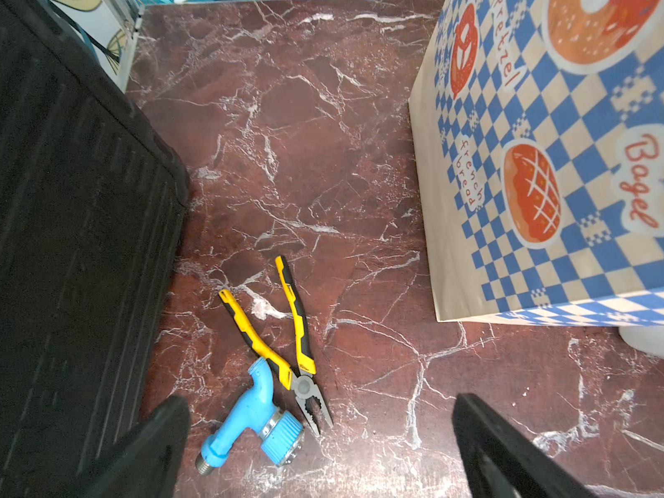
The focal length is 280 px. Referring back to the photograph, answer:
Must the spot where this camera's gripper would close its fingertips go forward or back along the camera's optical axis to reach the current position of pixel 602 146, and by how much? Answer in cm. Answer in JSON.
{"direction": "forward", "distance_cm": 2.4}

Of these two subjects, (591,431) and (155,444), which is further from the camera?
(591,431)

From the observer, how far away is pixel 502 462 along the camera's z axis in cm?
7.3

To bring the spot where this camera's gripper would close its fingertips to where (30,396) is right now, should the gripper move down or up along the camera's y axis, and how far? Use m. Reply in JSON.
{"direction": "down", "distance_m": 0.035}

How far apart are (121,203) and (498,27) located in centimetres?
29.7

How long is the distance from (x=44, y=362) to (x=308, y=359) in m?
0.202

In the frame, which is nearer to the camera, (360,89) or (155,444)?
(155,444)

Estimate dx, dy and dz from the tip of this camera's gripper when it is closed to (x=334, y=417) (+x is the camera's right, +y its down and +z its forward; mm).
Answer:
(6, 112, 192)

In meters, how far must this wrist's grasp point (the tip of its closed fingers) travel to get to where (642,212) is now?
0.135

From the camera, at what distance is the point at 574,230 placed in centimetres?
13.7

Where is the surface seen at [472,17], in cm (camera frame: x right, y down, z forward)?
(9.9, -15.3, 20.1)

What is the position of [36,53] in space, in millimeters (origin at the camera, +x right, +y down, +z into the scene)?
(-171, -106, 153)

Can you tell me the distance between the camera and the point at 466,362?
30.3 centimetres

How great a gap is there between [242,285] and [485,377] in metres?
0.279

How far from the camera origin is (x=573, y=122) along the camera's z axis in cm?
13.1

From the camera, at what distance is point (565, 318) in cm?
17.1

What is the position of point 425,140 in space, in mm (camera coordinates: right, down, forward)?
(103, -112, 312)

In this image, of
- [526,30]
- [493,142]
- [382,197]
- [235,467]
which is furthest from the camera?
[382,197]

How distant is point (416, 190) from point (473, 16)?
176 mm

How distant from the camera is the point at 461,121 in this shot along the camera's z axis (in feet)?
0.742

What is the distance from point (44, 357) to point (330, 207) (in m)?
0.278

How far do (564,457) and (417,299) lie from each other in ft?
0.629

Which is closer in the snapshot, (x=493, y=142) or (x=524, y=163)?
(x=524, y=163)

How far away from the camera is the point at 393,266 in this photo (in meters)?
0.329

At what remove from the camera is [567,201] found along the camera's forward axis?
13.9 centimetres

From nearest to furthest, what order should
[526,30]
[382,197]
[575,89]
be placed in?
[575,89] < [526,30] < [382,197]

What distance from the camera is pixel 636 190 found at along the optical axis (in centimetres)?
10.9
